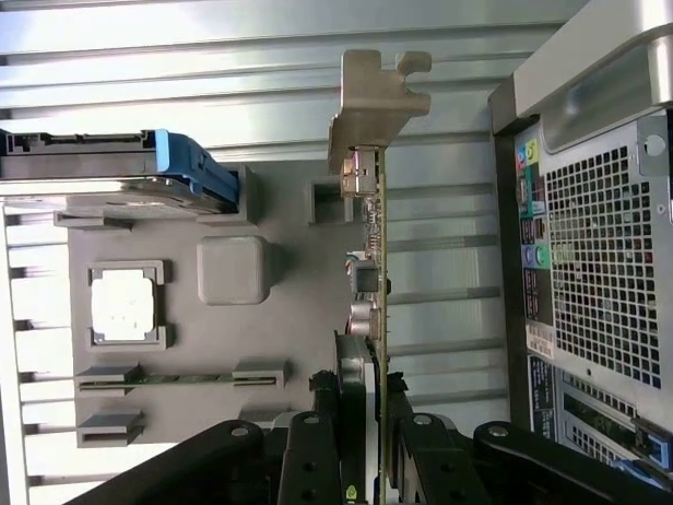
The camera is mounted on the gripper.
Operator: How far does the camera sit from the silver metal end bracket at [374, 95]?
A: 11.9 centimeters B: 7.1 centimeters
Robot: A
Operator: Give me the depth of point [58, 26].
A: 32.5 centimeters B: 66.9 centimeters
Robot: A
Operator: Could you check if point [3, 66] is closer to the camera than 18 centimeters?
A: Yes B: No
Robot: B
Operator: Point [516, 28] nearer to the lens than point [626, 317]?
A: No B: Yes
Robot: A
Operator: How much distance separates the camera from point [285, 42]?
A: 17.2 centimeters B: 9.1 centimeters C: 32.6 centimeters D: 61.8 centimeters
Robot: C
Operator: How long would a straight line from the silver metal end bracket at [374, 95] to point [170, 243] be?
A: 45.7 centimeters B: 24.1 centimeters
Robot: B
